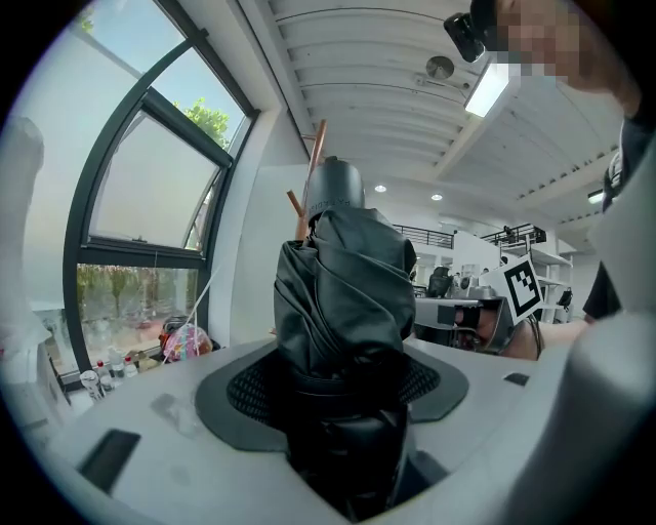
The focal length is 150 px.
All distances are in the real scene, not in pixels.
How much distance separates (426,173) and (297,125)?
6.303 ft

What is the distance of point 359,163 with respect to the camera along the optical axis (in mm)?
2146

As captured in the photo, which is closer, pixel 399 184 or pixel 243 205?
pixel 243 205

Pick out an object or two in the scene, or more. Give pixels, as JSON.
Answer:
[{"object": "umbrella", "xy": [342, 297]}]

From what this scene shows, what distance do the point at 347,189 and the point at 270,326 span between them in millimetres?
1032

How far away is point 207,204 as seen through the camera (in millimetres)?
1019

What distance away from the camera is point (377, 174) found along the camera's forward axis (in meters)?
2.11

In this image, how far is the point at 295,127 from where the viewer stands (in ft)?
4.69

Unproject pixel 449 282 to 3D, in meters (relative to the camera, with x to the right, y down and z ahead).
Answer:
(2.128, 0.377, 2.343)

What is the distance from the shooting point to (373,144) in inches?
69.85

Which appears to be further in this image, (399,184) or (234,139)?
(399,184)

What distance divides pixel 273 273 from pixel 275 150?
111.4 cm

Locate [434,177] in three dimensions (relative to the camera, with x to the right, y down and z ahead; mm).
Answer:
(1583, -1271, 1922)

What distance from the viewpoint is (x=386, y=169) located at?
2.06 metres

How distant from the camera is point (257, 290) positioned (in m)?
0.96

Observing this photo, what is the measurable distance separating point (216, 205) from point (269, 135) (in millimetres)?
722

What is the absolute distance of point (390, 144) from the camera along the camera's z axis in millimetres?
1702
